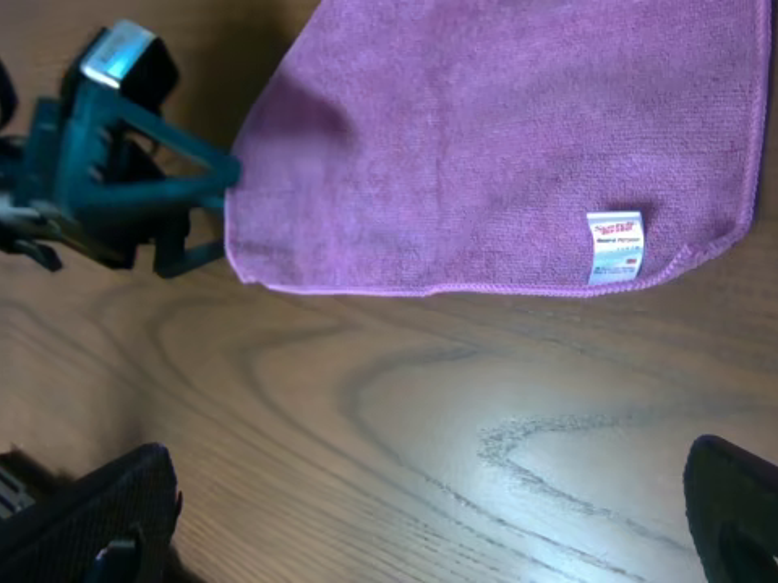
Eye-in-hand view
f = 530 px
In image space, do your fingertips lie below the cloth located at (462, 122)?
yes
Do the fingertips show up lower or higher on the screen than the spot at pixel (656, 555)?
higher
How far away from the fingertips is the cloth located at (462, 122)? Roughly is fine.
0.21 metres
